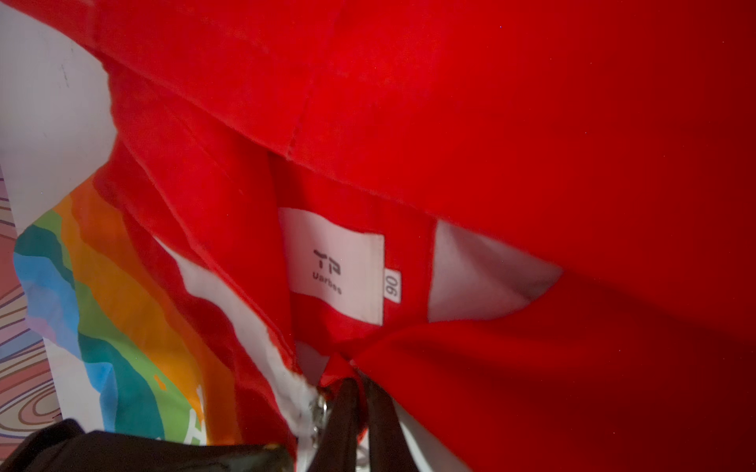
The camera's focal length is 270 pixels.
Q: Must the jaws be moved left so they line up with the white rectangular label located at 334,258? Yes or no?
A: Yes.
Q: Operator question: how far should I jog the arm left/right and up/down to center on the small size tag located at 392,276?
A: 0.7 cm to the right / 3.7 cm up.
Q: After going 4 cm forward, am I still short of the white rectangular label located at 334,258? Yes or no?
A: No.
